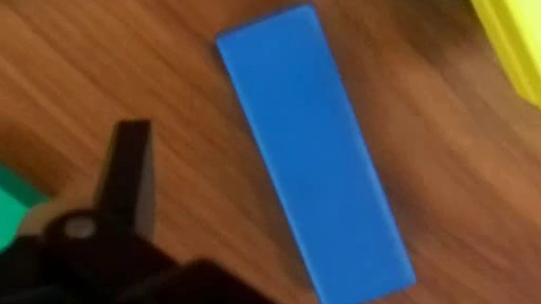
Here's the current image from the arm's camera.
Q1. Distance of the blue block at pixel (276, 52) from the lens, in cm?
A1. 22 cm from the camera.

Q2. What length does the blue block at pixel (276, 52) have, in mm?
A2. That's around 89 mm.

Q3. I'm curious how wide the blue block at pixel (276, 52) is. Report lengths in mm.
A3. Somewhere near 29 mm.

